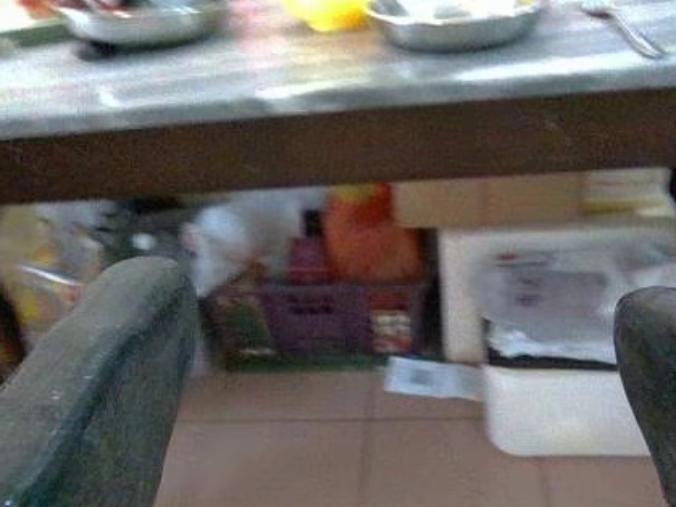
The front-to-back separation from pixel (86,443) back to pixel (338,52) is 18.6 inches.
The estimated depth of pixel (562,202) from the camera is 39.9 inches.
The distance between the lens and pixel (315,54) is 21.4 inches.
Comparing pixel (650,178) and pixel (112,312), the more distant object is pixel (650,178).
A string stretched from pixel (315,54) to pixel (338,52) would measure 0.8 inches.
